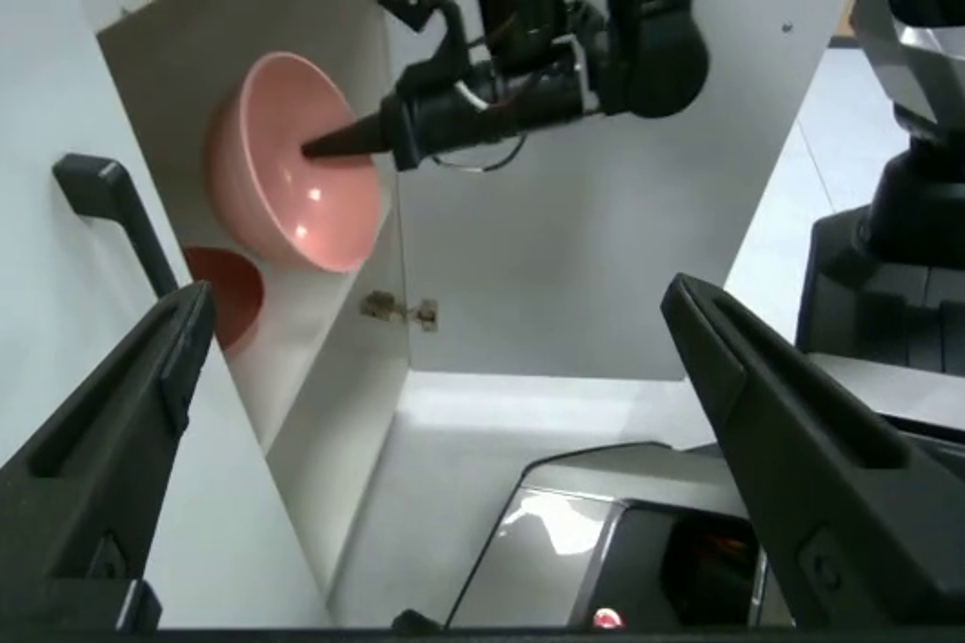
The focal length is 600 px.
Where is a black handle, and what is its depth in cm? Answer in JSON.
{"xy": [95, 180], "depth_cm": 18.5}
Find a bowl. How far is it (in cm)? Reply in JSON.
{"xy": [218, 266], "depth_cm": 56.0}
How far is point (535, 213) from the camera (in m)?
0.660
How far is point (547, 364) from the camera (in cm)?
81.8
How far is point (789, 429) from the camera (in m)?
0.090
